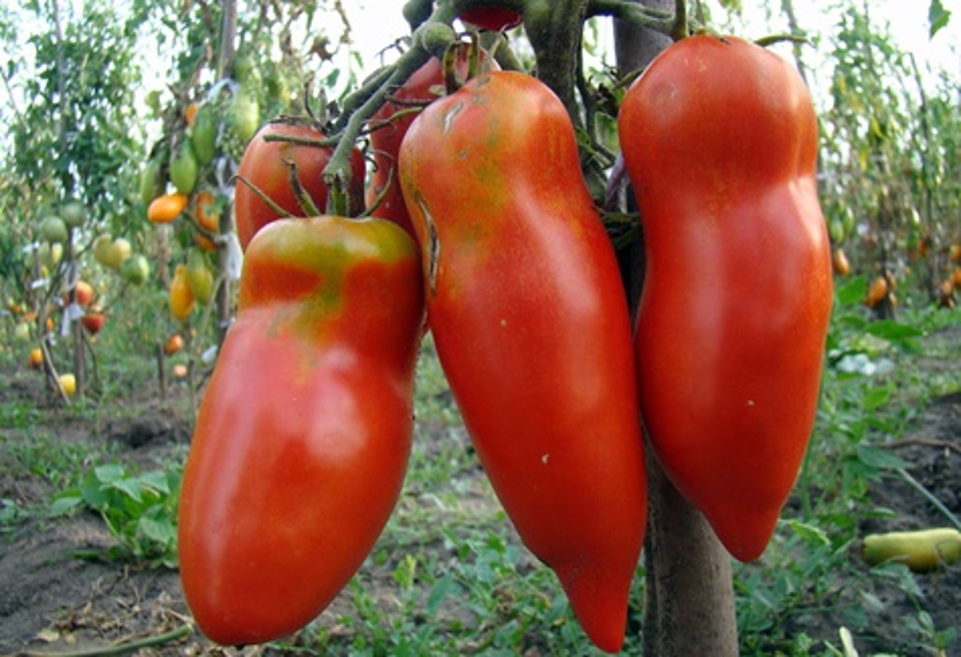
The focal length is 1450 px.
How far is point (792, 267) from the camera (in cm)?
33.7
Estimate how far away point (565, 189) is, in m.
0.351
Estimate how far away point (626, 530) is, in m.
0.341
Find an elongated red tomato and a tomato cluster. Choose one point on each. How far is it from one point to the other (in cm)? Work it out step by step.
Elongated red tomato: pixel (535, 330), depth ~ 33.4 cm
Tomato cluster: pixel (520, 334), depth ~ 33.5 cm
Gap in the image plane ~ 0.3 cm
Depth gap = 33.5 - 33.4 = 0.1 cm
Distance = sqrt(gap in the image plane**2 + depth gap**2) = sqrt(0.3**2 + 0.1**2) = 0.3 cm
